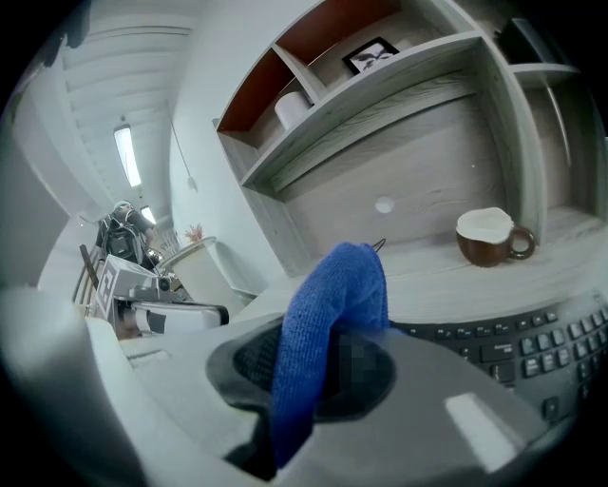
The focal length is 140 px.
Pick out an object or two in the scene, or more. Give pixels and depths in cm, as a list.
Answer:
- cloth (328, 323): 7.5 cm

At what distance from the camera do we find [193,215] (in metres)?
1.438

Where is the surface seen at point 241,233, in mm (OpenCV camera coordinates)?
(-419, -61, 896)

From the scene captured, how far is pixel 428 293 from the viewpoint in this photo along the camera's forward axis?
0.170 m

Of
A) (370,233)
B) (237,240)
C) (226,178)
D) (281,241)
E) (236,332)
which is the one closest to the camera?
(236,332)

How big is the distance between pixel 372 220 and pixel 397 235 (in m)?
0.079

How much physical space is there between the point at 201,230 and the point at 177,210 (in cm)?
144.9

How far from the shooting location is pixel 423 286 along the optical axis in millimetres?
187

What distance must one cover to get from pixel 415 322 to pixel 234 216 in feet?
3.201

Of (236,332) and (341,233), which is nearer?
(236,332)

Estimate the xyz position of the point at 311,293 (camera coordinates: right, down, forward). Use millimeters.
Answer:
(3, 29, 80)

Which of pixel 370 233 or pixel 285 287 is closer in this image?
pixel 370 233

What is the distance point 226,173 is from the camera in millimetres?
715

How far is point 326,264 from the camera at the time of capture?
0.095m

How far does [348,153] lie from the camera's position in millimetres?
320

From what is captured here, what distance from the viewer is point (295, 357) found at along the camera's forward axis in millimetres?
67

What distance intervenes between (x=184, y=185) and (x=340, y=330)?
1.925m

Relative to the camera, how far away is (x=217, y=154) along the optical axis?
0.693 meters
